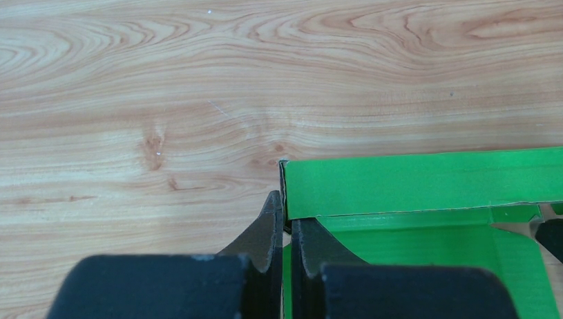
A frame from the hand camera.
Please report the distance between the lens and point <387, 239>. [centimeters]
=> 18.0 centimeters
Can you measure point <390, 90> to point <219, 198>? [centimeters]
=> 13.9 centimeters
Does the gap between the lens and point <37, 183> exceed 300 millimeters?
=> no
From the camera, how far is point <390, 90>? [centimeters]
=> 20.5 centimeters
